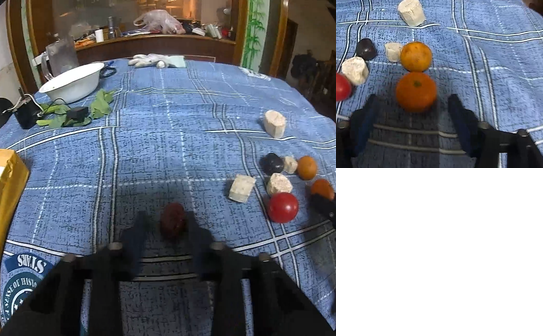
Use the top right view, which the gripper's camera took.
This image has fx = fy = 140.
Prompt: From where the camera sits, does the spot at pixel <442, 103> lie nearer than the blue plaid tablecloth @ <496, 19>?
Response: yes

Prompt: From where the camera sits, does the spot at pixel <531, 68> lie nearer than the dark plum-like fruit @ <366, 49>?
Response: no

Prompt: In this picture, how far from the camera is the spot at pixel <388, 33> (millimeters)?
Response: Around 167 mm.

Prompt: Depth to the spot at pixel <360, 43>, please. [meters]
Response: About 0.136 m from the camera.

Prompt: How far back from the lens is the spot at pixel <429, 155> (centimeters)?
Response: That's 10.8 cm.

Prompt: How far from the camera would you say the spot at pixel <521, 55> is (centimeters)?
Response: 18.7 cm from the camera.

